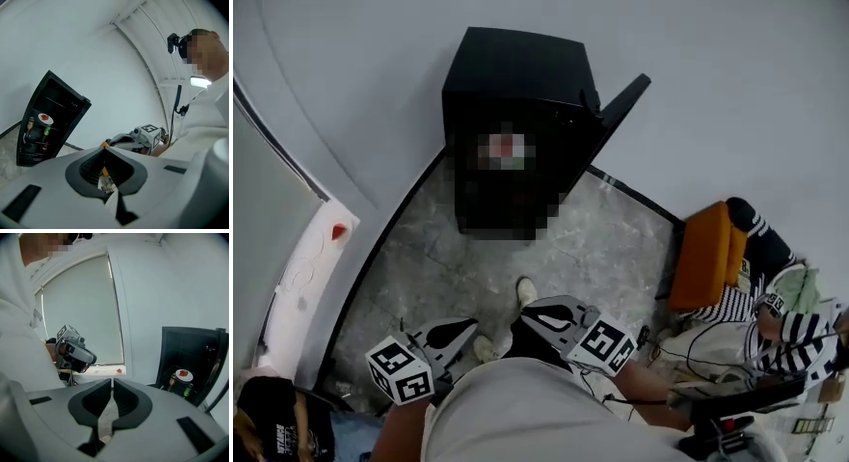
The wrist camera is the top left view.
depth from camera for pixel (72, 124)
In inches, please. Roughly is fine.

20

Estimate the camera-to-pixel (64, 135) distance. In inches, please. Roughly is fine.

19

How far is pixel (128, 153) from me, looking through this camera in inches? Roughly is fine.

3

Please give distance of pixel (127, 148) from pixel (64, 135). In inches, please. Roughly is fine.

22

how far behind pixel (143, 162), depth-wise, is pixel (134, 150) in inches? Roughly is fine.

5

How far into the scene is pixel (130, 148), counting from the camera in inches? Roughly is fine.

7

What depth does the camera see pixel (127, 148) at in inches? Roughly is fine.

7

